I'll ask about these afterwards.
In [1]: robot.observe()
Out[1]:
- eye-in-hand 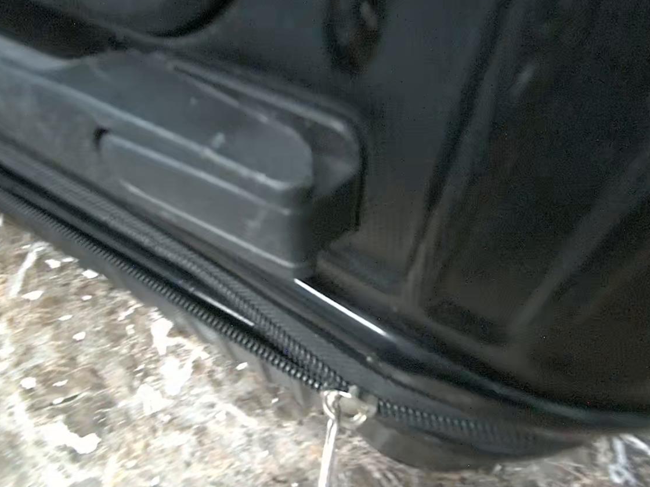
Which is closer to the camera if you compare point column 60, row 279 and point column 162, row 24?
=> point column 162, row 24
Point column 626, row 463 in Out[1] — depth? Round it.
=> approx. 19 centimetres
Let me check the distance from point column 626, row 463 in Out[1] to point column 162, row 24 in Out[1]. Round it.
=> approx. 25 centimetres
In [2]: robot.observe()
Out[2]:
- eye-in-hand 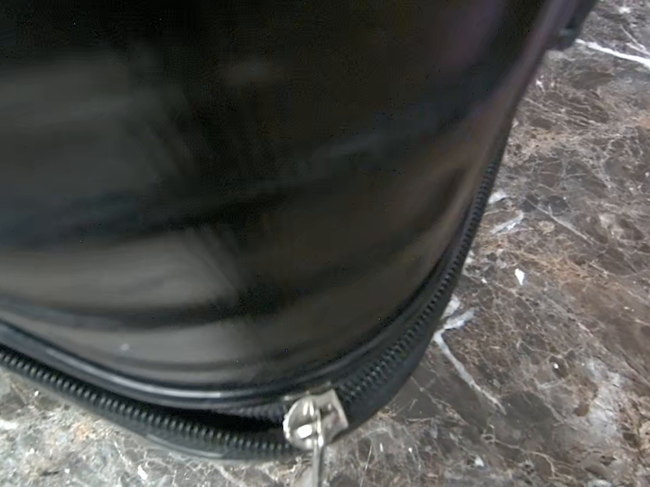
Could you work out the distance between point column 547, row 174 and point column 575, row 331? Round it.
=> approx. 10 centimetres
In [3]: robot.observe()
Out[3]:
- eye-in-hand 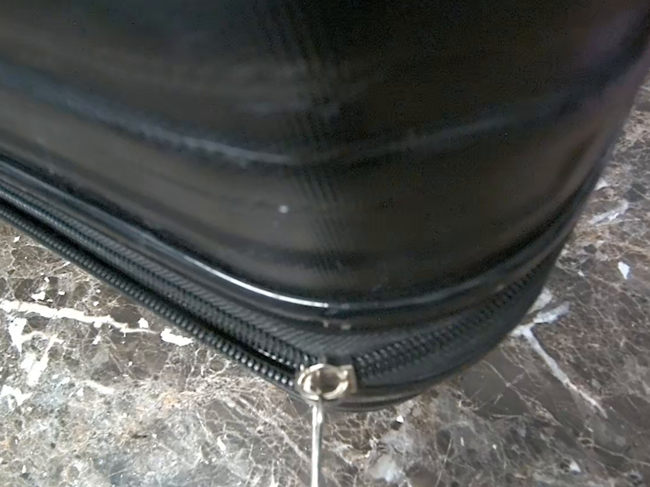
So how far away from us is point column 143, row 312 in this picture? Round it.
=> approx. 21 centimetres
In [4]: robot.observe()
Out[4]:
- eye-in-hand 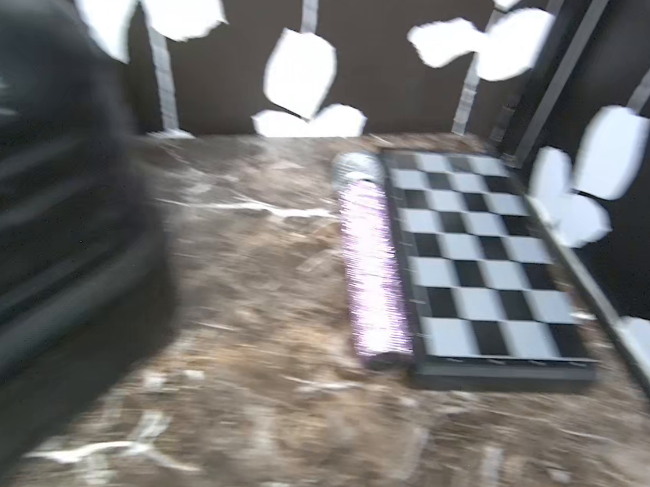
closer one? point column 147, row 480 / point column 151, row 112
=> point column 147, row 480
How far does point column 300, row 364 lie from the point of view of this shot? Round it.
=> approx. 31 centimetres
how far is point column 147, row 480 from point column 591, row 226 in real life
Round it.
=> approx. 51 centimetres
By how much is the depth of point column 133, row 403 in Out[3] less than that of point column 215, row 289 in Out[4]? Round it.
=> 16 centimetres
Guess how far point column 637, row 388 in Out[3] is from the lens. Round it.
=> approx. 17 centimetres
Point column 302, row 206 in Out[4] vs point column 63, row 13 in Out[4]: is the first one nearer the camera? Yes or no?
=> no
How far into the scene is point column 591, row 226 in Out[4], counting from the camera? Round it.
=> approx. 48 centimetres
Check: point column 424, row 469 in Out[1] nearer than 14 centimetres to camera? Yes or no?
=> no
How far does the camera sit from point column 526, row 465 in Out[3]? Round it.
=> approx. 16 centimetres
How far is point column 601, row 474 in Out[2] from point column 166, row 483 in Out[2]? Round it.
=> approx. 20 centimetres
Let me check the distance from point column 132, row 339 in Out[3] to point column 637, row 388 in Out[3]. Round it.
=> approx. 25 centimetres
